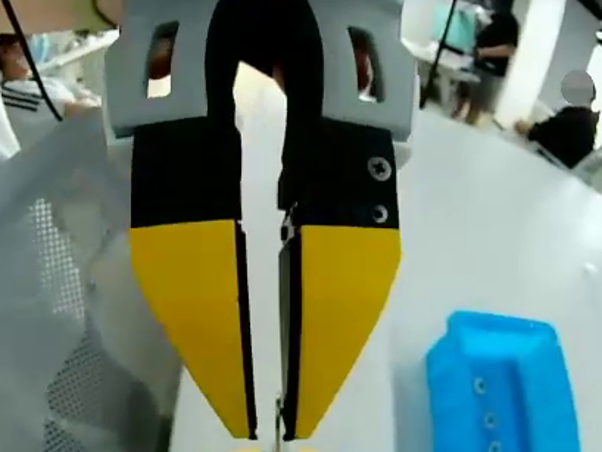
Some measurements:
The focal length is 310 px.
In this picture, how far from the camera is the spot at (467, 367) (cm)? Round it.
16 centimetres
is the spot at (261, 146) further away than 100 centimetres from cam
no
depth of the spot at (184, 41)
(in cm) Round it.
6 centimetres
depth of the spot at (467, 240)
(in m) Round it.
0.34 metres
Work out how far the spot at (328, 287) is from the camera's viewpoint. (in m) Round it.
0.06 metres
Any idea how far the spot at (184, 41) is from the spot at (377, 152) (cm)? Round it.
5 centimetres
